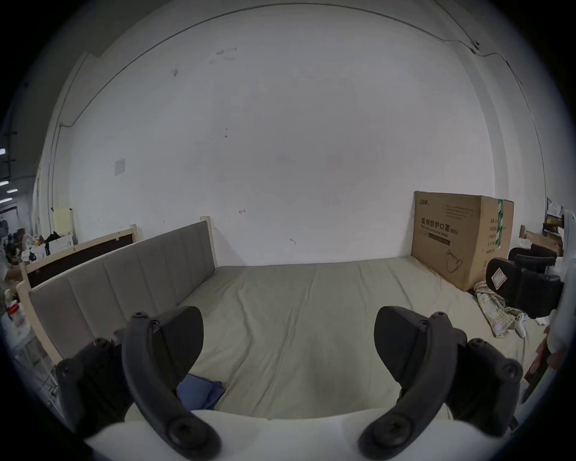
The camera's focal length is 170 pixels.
The distance between the lens and pixel x=423, y=155 is 94.6 centimeters.
Measured in 3D, the distance from pixel x=301, y=362 to pixel x=229, y=126 is 134.3 centimeters.
The real-world distance between pixel x=423, y=155 and pixel x=413, y=177 is approximately 21.3 centimeters.
The distance between the lens and pixel x=229, y=126 is 100.1 centimeters.
Pixel x=404, y=259 appears at a camera distance of 104.6 centimeters.
The actual distance between pixel x=358, y=320 and pixel x=404, y=259 is close to 76.9 centimeters.
Out of pixel x=413, y=177 and pixel x=358, y=320, closest to the camera is pixel x=358, y=320.
In this photo, of pixel x=221, y=272 and pixel x=301, y=362, the one closer to the camera is pixel x=301, y=362.
